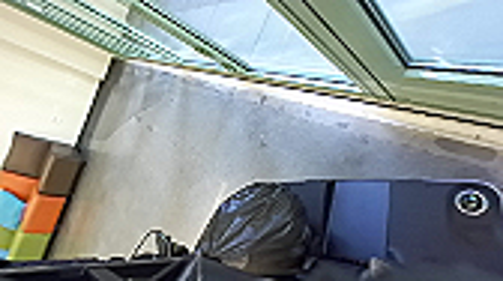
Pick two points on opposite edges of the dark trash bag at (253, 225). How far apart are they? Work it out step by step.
Real size ≈ 24.5 cm
Opposite edges: (217, 213), (305, 243)
Size in pixels = √((305 − 217)² + (243 − 213)²) = 93 px
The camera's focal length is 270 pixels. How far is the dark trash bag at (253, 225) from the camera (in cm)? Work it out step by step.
Distance = focal length × real size ÷ size in pixels = 270 × 24.5 ÷ 93 = 71.1 cm
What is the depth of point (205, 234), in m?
0.723
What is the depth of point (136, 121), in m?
2.744
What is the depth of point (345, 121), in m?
1.134
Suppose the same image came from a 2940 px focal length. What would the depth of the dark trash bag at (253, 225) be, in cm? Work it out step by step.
Distance = focal length × real size ÷ size in pixels = 2940 × 24.5 ÷ 93 = 774.5 cm
